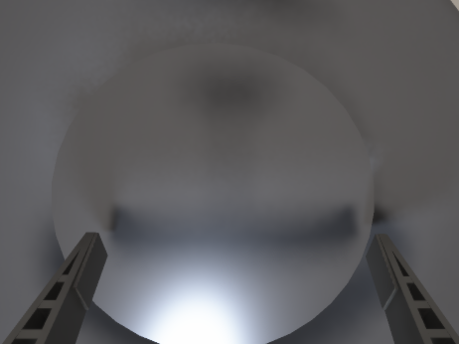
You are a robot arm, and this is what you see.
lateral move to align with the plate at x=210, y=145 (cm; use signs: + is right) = -1.1
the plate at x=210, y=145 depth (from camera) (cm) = 13.2
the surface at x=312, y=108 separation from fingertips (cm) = 6.0
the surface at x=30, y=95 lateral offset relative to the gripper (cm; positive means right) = -7.4
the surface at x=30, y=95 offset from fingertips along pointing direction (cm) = 3.1
